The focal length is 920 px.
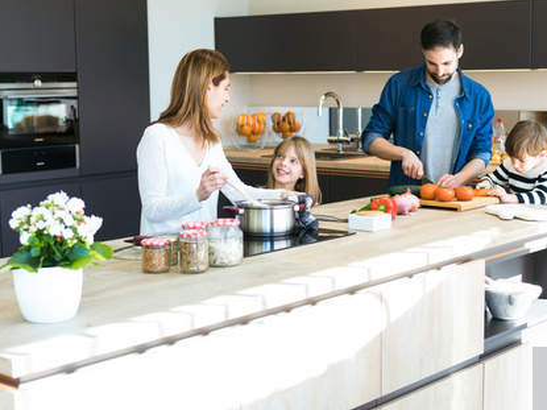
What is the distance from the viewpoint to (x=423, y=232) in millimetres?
2931

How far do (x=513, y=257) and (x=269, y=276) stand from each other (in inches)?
53.6

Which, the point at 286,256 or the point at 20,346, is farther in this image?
the point at 286,256

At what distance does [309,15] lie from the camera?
5943mm

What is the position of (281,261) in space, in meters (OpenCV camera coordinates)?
(0.02, 0.16, 2.52)

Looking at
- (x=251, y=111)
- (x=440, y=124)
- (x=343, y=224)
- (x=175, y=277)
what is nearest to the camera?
(x=175, y=277)

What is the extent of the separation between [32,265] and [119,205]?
3729 millimetres

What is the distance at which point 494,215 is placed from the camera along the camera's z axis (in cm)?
330

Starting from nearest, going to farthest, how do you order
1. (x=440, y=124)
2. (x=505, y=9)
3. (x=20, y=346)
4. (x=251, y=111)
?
(x=20, y=346)
(x=440, y=124)
(x=505, y=9)
(x=251, y=111)

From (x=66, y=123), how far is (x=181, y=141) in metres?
2.21

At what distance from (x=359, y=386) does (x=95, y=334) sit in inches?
35.2

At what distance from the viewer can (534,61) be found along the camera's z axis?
4990mm

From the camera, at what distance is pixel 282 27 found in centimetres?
609

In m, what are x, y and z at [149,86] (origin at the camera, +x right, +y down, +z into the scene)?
(-0.79, -0.76, 5.89)

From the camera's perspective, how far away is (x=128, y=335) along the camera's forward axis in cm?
189

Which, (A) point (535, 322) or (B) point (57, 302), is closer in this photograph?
(B) point (57, 302)

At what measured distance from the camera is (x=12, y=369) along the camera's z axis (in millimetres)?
1693

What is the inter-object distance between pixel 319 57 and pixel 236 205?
3.13 m

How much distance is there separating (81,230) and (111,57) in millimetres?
3735

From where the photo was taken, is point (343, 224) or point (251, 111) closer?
point (343, 224)

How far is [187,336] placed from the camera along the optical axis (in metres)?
2.07

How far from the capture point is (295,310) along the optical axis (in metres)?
2.32

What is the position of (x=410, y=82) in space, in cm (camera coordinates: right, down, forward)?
(62, -56, 414)
